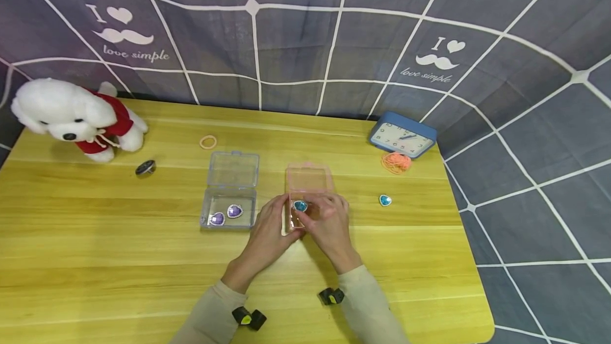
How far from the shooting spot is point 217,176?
54.2cm

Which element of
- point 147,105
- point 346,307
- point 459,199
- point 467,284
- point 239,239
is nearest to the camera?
point 346,307

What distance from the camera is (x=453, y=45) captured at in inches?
19.04

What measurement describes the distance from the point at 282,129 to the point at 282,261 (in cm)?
35.5

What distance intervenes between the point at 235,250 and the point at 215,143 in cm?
27.6

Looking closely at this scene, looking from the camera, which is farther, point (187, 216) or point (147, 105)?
point (147, 105)

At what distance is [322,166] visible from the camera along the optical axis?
1.882ft

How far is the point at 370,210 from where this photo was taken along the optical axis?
56.0 centimetres

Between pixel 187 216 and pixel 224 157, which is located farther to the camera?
pixel 224 157

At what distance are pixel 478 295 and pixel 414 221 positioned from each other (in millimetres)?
209

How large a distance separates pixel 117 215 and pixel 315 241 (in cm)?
38.2

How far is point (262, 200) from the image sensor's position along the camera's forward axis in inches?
20.88

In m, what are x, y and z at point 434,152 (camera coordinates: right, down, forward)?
(0.371, -0.063, 0.675)

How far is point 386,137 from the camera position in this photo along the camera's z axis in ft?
2.03

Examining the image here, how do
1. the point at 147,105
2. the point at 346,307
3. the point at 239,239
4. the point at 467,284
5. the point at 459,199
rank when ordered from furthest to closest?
the point at 459,199 → the point at 147,105 → the point at 467,284 → the point at 239,239 → the point at 346,307

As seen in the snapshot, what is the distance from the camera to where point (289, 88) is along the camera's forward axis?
1.866ft

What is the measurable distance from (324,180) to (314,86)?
0.25 m

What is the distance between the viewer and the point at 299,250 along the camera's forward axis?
490 mm

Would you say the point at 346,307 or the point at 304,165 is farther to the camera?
the point at 304,165

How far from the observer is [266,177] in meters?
0.55

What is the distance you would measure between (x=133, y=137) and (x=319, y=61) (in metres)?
0.43

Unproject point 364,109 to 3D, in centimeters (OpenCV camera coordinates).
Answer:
(16.7, -19.7, 67.0)

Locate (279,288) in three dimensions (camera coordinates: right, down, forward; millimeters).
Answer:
(-50, 245, 443)
